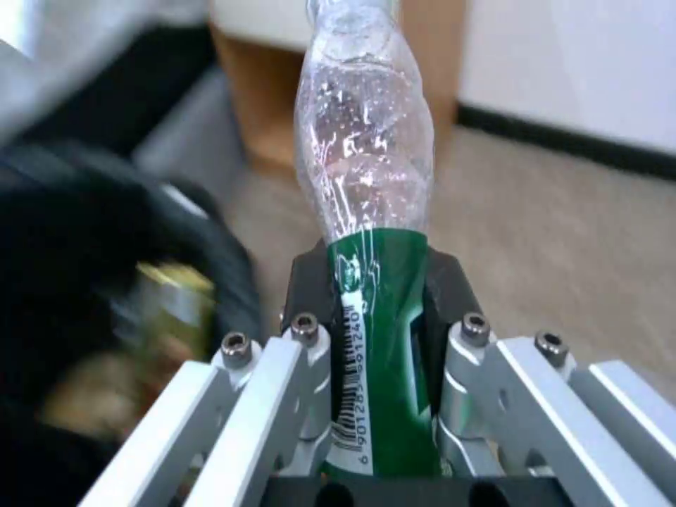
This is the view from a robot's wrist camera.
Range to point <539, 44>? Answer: I'd estimate 68 centimetres.
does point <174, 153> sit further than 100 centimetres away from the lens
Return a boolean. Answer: False
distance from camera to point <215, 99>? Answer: 73 centimetres, roughly.
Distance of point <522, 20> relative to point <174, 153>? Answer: Close to 71 centimetres.
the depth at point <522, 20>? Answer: Looks like 67 centimetres.
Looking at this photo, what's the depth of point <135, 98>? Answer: Roughly 61 centimetres.
